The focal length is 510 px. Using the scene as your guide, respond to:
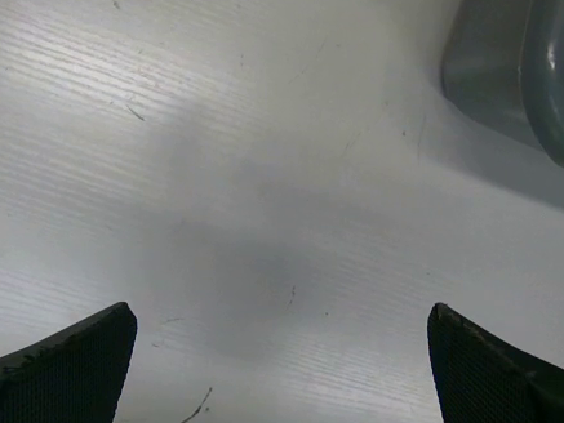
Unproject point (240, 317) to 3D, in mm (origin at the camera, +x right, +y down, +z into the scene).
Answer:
(-27, 69, 326)

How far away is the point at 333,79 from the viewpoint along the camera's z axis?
0.312m

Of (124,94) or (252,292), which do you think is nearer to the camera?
(124,94)

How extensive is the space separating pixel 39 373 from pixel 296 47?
0.824 feet

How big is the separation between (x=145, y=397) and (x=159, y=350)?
0.035 m

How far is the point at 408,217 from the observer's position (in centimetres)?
33.5

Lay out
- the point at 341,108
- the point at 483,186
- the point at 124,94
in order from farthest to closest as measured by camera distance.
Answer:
the point at 483,186
the point at 341,108
the point at 124,94

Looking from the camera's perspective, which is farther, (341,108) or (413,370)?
(413,370)

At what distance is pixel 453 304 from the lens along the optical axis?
354 mm

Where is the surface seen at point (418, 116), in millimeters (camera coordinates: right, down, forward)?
(87, -60, 325)

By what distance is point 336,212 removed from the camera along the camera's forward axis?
326 millimetres

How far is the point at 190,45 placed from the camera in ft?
0.965

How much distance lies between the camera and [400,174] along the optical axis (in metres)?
0.330

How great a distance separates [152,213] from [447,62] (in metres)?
0.200

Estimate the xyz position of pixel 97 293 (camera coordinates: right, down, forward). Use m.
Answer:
(-0.111, 0.050, 0.306)

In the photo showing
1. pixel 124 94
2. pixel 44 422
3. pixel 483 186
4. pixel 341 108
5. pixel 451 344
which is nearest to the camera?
pixel 44 422

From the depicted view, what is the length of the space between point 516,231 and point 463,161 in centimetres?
6.8

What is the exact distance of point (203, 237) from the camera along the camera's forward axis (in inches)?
12.31

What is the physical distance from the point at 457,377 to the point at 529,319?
0.297 m

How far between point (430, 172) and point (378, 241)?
57 mm

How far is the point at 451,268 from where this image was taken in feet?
1.143

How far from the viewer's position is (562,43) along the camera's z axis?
0.586 ft

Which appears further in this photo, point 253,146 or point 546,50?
point 253,146
